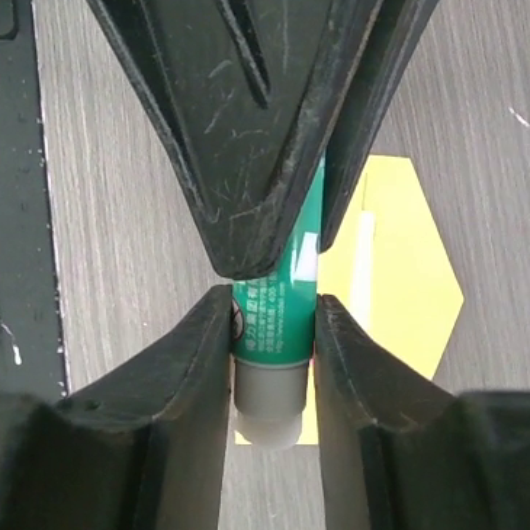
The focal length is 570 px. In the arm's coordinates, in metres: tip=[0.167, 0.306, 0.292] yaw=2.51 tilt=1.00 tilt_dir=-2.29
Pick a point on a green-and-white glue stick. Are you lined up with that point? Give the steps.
Green-and-white glue stick: pixel (275, 305)
Where the gripper would land, going straight down: (271, 304)
Gap right in the picture ≈ -0.002 m
Gap up in the picture ≈ 0.000 m
Picture right, in the arm's axes = (cos(yaw), sin(yaw)) = (cos(2.51), sin(2.51)) = (-0.807, 0.590)
Picture up, in the arm's axes = (-sin(yaw), cos(yaw)) = (-0.590, -0.807)
Move = gap right × picture right + gap up × picture up = -0.002 × (-0.807, 0.590) + 0.000 × (-0.590, -0.807) = (0.002, -0.001) m
Goal = tip + move = (0.167, 0.306) + (0.002, -0.001) = (0.169, 0.305) m
Length of the move = √(0.002² + (-0.001)²) = 0.002 m
Lined up (within 0.02 m)? 0.002 < 0.02, so yes
